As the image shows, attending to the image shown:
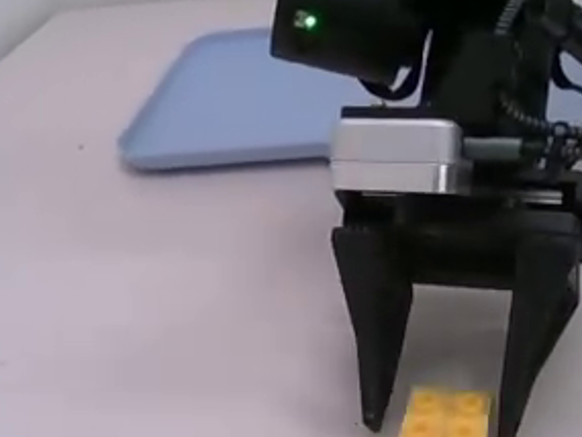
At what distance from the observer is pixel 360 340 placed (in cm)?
30.7

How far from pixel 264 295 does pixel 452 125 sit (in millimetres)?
191

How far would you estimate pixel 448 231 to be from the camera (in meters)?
0.299

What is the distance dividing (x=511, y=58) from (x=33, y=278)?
290mm

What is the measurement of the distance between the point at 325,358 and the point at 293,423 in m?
0.042

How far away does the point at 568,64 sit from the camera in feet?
2.017

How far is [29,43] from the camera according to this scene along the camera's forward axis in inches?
33.56

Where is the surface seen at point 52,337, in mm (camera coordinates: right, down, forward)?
(-117, 60, 406)

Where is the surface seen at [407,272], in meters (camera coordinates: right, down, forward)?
(0.048, 0.022, 0.326)

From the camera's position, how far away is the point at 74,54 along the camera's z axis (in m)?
0.807

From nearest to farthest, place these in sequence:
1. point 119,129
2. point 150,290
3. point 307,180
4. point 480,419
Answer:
point 480,419, point 150,290, point 307,180, point 119,129

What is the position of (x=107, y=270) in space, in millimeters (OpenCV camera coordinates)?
(-101, 29, 454)

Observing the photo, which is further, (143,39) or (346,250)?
(143,39)

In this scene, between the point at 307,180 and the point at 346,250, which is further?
the point at 307,180

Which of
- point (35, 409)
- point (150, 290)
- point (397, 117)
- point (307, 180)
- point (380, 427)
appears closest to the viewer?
point (397, 117)

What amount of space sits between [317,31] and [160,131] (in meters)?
0.281

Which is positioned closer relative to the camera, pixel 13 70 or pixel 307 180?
pixel 307 180

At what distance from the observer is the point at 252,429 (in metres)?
0.330

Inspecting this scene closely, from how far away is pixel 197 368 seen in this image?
370 millimetres

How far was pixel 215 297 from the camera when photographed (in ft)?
1.367

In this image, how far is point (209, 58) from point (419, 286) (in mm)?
401

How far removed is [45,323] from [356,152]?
230mm

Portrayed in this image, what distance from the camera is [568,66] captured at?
61.5 centimetres
